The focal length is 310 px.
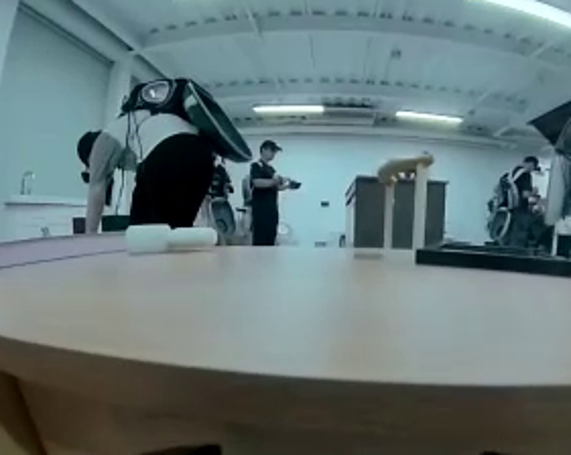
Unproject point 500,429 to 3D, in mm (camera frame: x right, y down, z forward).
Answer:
(45, 41, 45)

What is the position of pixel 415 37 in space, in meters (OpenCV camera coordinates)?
(1.317, -2.182, 3.097)

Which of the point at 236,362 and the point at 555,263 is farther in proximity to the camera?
the point at 555,263

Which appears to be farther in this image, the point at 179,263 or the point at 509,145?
the point at 509,145

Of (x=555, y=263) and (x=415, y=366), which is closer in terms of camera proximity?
(x=415, y=366)

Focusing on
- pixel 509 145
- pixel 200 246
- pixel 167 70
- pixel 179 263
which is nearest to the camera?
pixel 179 263

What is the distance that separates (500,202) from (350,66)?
2865 mm

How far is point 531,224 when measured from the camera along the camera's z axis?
3399 mm

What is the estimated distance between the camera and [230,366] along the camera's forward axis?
65mm

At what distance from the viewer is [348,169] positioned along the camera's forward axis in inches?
220.41

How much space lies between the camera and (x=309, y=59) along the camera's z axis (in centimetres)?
424.1

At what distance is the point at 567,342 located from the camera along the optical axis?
6.3 centimetres

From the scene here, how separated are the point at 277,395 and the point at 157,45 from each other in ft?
14.265

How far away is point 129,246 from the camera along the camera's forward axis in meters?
0.476

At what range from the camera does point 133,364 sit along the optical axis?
0.071 meters

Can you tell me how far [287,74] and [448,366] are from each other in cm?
521.4

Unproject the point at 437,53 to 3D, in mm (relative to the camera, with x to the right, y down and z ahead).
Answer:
(1858, -2389, 3630)

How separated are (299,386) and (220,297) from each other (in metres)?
0.091

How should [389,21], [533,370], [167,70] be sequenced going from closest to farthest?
[533,370]
[389,21]
[167,70]

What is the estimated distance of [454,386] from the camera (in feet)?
0.161

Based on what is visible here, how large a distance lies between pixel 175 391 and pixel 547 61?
4652 mm

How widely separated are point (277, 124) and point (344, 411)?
610.1 cm

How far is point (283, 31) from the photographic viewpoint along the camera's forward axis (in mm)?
3294
